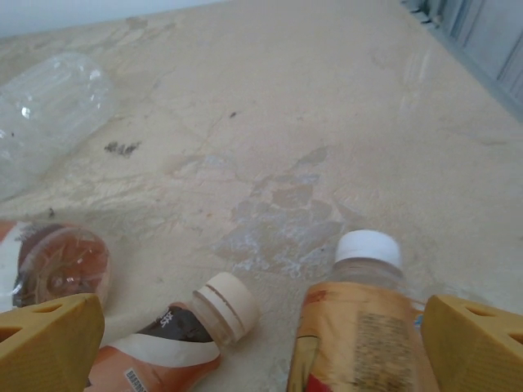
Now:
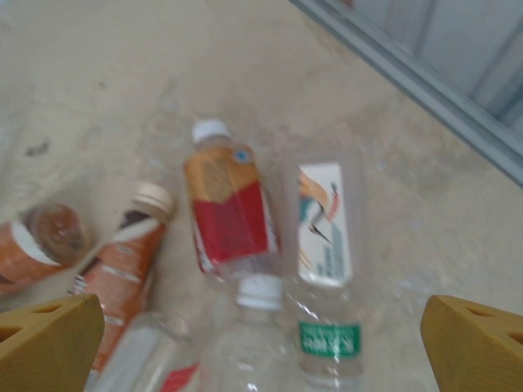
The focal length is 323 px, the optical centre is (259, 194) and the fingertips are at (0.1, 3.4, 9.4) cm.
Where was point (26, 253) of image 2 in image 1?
out of view
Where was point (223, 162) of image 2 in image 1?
[405, 336]
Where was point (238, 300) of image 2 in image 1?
out of view
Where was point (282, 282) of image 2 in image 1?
out of view
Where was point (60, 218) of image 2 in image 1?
[84, 254]
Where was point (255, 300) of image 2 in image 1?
out of view
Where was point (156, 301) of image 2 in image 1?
out of view
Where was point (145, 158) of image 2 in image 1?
[239, 228]
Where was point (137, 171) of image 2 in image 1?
[220, 241]
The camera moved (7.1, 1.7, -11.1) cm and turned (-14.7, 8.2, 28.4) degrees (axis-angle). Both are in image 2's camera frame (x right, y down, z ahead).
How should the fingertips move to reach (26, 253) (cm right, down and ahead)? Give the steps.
Same point in image 1: out of view, so can't triangulate
Depth by eye ≈ 24.5 cm
Right of the camera ≈ -17.9 cm
Down from the camera ≈ 4.6 cm
From the fingertips = (right, down, depth) - fingertips = (-17.9, 4.6, 24.5) - (0.1, 3.4, 9.4) = (-18.0, 1.2, 15.1) cm
Between the fingers? no
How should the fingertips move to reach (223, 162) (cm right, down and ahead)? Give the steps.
Same point in image 1: (405, 336)
Lens distortion: small
Without the rotation = (405, 336) rotated by (14.7, -8.2, -28.4) degrees = (373, 178)
Parallax in x = 373 - 223 = 150 px
Pixels from centre = 373 - 259 = 114 px
Depth = (focal length × move right - pixels from centre × move ahead) / parallax = (323 × 7.1 - 114 × (-11.1)) / 150 = (2293.3 - (-1265.4)) / 150 = 3558.7 / 150 = 23.7 cm
Right of the camera = (x - centre x) × depth / focal length = (223 - 259) × 23.7 / 323 = -2.6 cm
Down from the camera = (y - centre y) × depth / focal length = (162 - 194) × 23.7 / 323 = -2.3 cm
From the fingertips = (right, down, depth) - fingertips = (-2.6, -2.3, 23.7) - (0.1, 3.4, 9.4) = (-2.7, -5.7, 14.3) cm
Between the fingers? no
